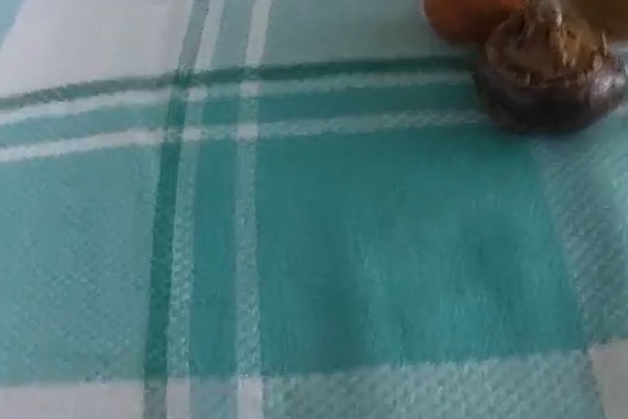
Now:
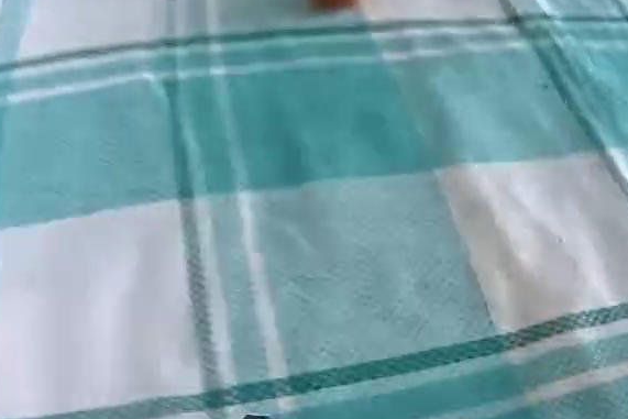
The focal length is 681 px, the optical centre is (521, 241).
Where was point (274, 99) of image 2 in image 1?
[328, 191]
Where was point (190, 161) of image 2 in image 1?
[173, 305]
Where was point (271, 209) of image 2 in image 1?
[294, 416]
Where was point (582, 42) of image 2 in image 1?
out of view
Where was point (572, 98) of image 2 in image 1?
out of view
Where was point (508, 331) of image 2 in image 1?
out of view
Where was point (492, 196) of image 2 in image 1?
out of view
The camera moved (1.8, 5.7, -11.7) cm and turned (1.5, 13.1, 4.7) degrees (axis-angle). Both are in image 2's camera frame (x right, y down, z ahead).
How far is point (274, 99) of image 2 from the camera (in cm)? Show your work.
In image 1: (328, 191)
Lens distortion: too large to triangulate
Depth by eye ~ 27.0 cm
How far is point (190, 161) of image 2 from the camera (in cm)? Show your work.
In image 1: (173, 305)
Lens distortion: too large to triangulate
Depth by eye ~ 23.8 cm
